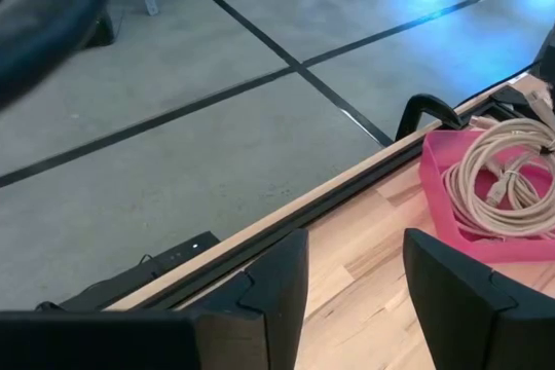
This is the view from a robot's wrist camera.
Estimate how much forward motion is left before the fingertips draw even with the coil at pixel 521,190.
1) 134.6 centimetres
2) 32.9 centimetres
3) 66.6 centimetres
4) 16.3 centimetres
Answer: 2) 32.9 centimetres
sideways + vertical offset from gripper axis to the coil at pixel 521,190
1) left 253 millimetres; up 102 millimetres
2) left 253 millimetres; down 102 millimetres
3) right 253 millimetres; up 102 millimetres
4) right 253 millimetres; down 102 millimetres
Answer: 4) right 253 millimetres; down 102 millimetres
